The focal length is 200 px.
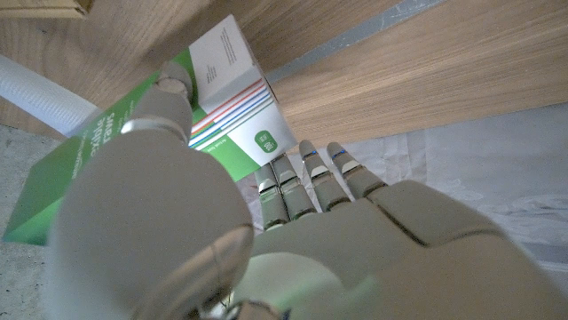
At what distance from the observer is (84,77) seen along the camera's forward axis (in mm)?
304

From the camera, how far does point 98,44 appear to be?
24.4cm

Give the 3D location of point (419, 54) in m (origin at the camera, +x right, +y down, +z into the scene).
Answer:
(0.161, -0.117, 0.228)

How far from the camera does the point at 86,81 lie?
31.2 centimetres

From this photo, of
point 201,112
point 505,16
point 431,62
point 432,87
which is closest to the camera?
point 201,112

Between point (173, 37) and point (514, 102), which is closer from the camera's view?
point (173, 37)

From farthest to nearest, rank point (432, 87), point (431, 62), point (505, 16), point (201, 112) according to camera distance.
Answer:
1. point (432, 87)
2. point (431, 62)
3. point (505, 16)
4. point (201, 112)

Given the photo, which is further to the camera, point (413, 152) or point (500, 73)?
point (413, 152)

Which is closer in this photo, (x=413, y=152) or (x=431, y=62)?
(x=431, y=62)

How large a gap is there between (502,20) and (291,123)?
0.931 ft

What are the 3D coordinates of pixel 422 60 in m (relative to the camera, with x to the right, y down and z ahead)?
(0.170, -0.115, 0.236)

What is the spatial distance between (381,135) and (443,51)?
0.678 ft

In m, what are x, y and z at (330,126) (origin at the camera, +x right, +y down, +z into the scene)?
(0.102, -0.071, 0.395)

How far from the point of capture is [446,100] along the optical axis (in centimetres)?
29.8

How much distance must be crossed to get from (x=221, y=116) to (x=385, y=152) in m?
0.397

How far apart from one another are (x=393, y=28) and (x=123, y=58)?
12.96 inches

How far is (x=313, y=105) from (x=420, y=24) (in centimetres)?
16.4

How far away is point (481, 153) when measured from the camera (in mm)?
324

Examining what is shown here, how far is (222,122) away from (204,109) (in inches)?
0.46

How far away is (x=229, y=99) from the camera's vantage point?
0.108m

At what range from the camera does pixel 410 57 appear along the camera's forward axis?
23.3 cm

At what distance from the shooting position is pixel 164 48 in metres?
0.243

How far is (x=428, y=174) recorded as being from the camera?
14.07 inches
